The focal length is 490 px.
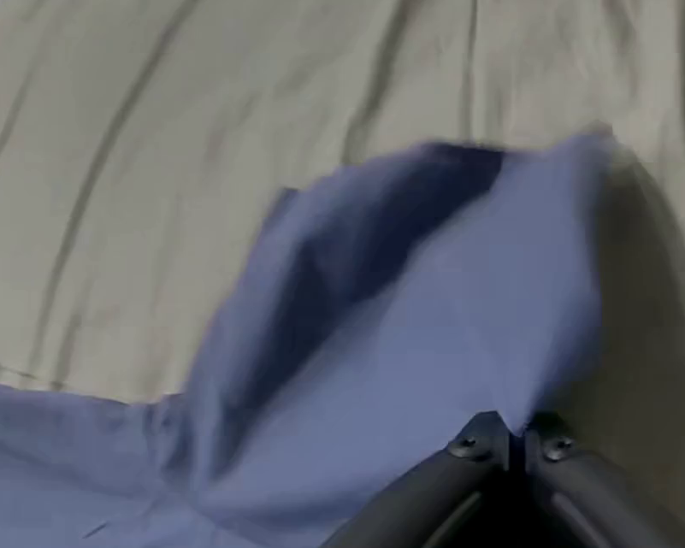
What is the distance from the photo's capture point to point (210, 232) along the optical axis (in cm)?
24.2

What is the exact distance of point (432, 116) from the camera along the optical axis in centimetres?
21.6

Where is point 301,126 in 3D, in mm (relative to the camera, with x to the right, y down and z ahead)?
(-24, -74, 246)

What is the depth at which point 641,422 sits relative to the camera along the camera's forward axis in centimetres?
13.5

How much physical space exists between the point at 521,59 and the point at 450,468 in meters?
0.200

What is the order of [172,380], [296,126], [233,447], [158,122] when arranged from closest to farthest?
1. [233,447]
2. [172,380]
3. [296,126]
4. [158,122]

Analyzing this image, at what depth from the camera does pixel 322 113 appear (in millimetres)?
245

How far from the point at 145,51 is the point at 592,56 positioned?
336mm

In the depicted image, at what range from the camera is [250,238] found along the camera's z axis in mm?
230

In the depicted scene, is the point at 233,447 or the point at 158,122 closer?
the point at 233,447

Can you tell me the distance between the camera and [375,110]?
0.759 ft

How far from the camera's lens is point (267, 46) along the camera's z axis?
11.48 inches

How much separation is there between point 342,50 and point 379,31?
0.078 feet

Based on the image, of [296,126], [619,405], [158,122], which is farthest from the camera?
[158,122]

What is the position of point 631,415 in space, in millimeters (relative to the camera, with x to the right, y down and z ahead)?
(91, 50, 137)

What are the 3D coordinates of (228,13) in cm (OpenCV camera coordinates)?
(-9.8, -18.7, 33.4)

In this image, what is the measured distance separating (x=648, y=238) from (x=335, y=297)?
0.396 feet

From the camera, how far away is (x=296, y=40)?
28.3 cm

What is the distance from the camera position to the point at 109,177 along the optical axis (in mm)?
301

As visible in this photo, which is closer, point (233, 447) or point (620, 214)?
point (620, 214)

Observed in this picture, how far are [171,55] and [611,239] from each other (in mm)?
328

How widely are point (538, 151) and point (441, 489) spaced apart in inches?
6.07
